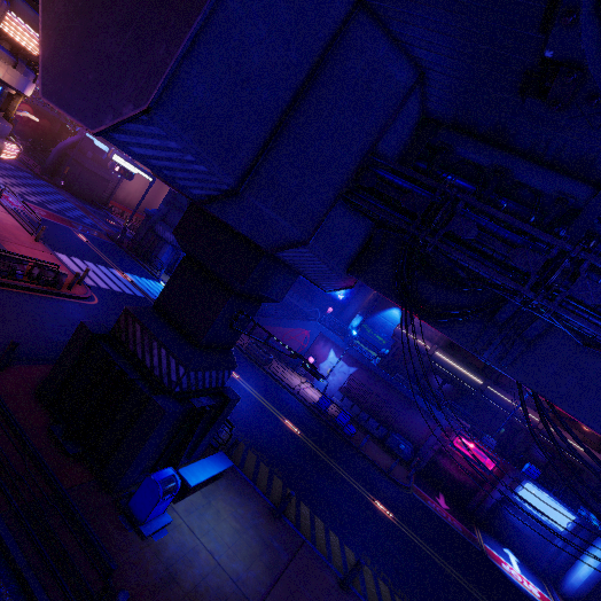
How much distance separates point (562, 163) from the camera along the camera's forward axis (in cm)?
865

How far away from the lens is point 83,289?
19.4 m

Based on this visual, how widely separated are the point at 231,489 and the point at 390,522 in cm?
1011

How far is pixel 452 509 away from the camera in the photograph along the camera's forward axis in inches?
1033

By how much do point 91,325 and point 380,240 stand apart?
9.15 m

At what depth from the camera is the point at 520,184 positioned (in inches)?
384

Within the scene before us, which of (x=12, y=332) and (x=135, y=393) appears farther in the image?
(x=12, y=332)

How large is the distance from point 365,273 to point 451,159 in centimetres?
406

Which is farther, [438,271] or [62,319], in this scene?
[62,319]

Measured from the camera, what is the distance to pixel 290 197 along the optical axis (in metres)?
8.46

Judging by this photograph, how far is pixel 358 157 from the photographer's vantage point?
343 inches

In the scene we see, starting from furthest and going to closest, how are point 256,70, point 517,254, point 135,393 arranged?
point 135,393 → point 517,254 → point 256,70

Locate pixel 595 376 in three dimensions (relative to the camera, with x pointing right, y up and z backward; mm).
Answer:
(7652, -2005, -10053)

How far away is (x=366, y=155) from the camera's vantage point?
873 cm

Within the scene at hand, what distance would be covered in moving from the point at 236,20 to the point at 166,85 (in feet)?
5.17

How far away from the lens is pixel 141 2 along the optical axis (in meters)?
5.70

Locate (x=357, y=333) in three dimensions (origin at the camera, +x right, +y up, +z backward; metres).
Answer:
(4.58, -2.74, -30.64)

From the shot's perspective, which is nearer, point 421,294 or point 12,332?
point 421,294

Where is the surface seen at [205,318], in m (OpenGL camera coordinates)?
(-2.72, -0.51, -10.25)

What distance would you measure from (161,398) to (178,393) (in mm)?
737

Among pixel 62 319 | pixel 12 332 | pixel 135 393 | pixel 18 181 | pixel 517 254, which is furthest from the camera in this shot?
pixel 18 181

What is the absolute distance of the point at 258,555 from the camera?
10.4 meters

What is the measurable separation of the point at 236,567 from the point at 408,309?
883cm
